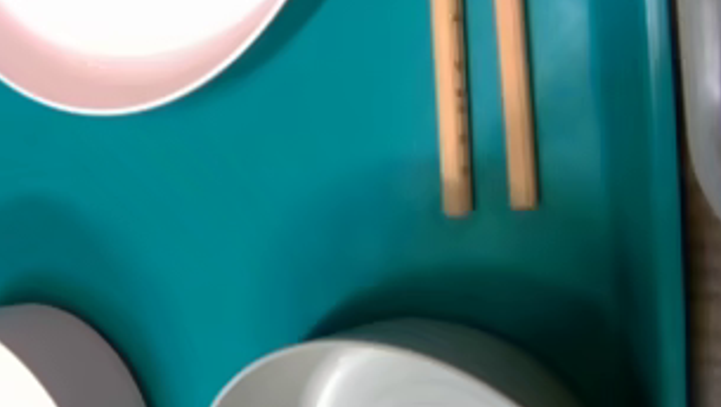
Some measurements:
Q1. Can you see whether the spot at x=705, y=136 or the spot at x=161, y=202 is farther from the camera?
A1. spot at x=161, y=202

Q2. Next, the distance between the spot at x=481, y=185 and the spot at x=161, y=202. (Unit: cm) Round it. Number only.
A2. 11

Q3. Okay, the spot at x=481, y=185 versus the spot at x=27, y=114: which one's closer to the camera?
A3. spot at x=481, y=185

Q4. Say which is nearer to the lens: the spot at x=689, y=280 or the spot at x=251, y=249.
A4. spot at x=689, y=280

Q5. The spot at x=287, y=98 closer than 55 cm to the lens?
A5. yep

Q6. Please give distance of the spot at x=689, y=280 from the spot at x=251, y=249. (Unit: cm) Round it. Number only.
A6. 12

